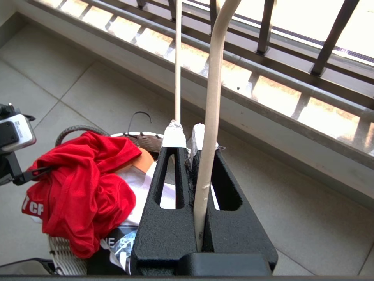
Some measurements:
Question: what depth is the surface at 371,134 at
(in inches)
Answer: Close to 22.1 inches.

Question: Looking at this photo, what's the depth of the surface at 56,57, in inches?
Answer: 47.7 inches.

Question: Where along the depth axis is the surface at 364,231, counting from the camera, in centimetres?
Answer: That's 74.0 centimetres.

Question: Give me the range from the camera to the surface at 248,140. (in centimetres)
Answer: Looks like 87.9 centimetres.

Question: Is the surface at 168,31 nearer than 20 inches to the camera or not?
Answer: No.

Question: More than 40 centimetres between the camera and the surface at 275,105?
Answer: Yes.

